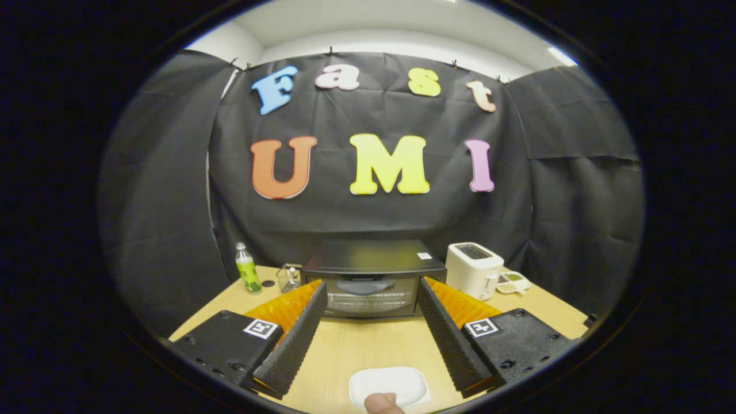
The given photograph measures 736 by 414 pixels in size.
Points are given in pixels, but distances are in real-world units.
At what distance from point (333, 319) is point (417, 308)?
22.6 cm

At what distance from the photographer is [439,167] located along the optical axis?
2.686ft

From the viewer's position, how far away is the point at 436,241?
0.804m

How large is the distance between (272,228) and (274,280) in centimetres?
26.0

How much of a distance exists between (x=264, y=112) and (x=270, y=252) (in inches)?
31.83

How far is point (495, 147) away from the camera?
81.0 cm

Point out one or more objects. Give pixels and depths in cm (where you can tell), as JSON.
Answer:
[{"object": "glass jar", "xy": [289, 277]}, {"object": "white plate", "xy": [388, 386]}, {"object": "white pop-up toaster", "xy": [472, 269], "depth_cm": 43.3}, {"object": "wooden table", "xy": [368, 345], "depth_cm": 32.9}, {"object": "small dark cap", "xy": [268, 284], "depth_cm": 57.6}, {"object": "black toaster oven", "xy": [374, 279], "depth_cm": 37.1}]

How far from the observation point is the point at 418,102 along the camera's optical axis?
2.635 ft

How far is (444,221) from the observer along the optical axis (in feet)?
2.604

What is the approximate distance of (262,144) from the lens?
727mm

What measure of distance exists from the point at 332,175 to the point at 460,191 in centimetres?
58.7

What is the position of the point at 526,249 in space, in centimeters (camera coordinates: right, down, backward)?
(96.3, 24.8, -86.6)

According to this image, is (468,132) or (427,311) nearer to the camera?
(427,311)

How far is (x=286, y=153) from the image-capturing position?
0.751 meters

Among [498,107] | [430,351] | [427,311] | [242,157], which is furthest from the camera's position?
[498,107]

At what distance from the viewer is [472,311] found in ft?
0.279

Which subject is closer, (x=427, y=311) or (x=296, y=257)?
(x=427, y=311)

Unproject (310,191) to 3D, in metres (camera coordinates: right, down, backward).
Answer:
(-0.263, -0.114, -0.762)
